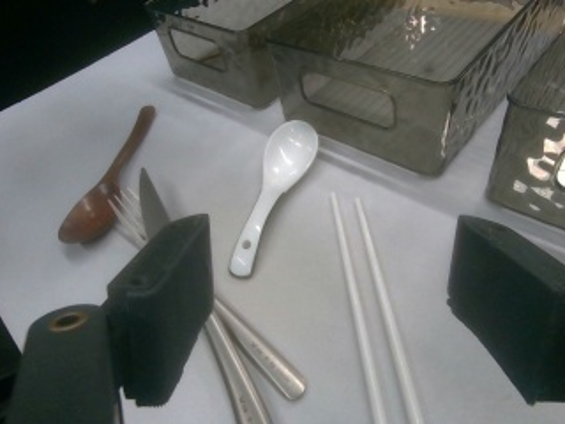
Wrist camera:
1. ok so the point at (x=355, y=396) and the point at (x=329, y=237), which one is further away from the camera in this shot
The point at (x=329, y=237) is farther.
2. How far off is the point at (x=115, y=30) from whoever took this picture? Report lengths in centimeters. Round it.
Its depth is about 73cm.
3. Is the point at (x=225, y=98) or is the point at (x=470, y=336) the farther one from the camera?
Probably the point at (x=225, y=98).
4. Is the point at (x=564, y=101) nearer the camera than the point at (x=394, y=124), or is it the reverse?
The nearer one is the point at (x=394, y=124).
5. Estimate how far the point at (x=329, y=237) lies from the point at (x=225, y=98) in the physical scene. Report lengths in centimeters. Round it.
Straight line: 21cm.
